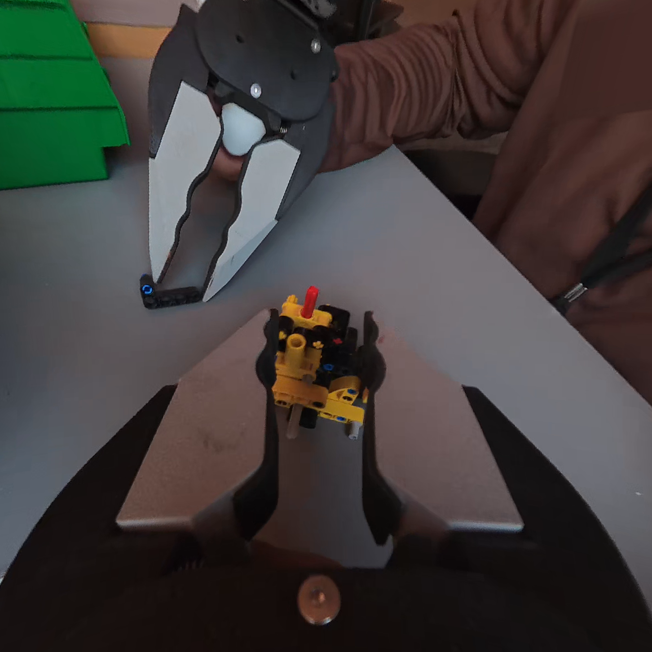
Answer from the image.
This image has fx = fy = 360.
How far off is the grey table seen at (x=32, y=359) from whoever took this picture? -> 177 millimeters
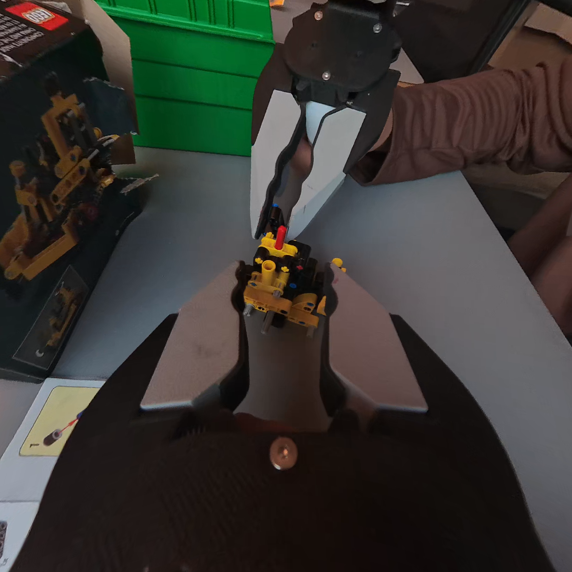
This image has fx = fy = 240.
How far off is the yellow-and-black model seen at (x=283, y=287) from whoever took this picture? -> 151 millimeters
